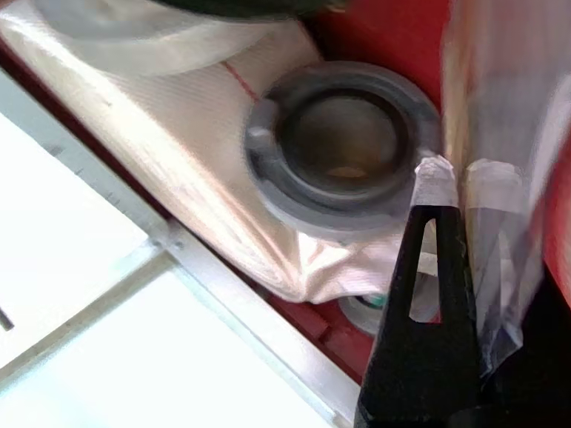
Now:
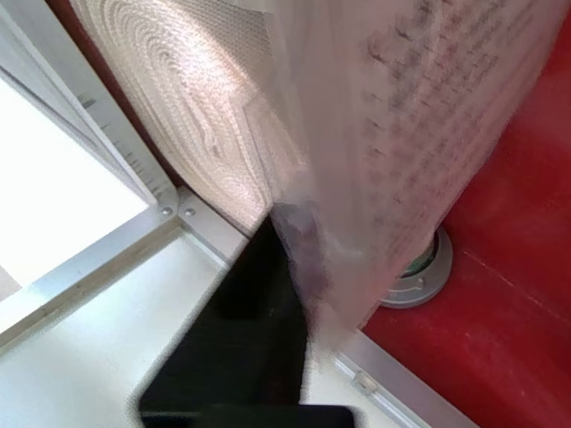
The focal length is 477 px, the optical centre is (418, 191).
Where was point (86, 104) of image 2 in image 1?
[53, 151]
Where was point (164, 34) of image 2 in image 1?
[96, 85]
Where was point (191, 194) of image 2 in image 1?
[180, 226]
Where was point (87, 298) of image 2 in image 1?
[83, 334]
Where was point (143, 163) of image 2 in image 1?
[126, 201]
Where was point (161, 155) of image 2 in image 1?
[146, 191]
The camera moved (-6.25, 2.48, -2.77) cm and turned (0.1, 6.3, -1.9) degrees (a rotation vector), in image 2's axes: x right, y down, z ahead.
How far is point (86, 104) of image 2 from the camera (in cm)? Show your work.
In image 1: (53, 151)
Lens distortion: small
Corrected for the turn = (53, 151) rotated by (-0.1, -6.3, 1.9) degrees = (-36, 134)
Parallax in x = -36 - 86 = -122 px
Pixels from centre = -36 - 418 = -454 px
Depth = (focal length * move right - pixels from centre * move ahead) / parallax = (477 * (-6.25) - (-454) * (-2.77)) / (-122) = (-2981.25 - 1257.58) / (-122) = -4238.83 / (-122) = 34.7 cm
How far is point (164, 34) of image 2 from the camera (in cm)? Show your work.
In image 1: (96, 85)
Lens distortion: small
Corrected for the turn = (96, 85) rotated by (-0.1, -6.3, 1.9) degrees = (18, 64)
Parallax in x = 18 - 164 = -146 px
Pixels from centre = 18 - 418 = -400 px
Depth = (focal length * move right - pixels from centre * move ahead) / parallax = (477 * (-6.25) - (-400) * (-2.77)) / (-146) = (-2981.25 - 1108) / (-146) = -4089.25 / (-146) = 28.0 cm
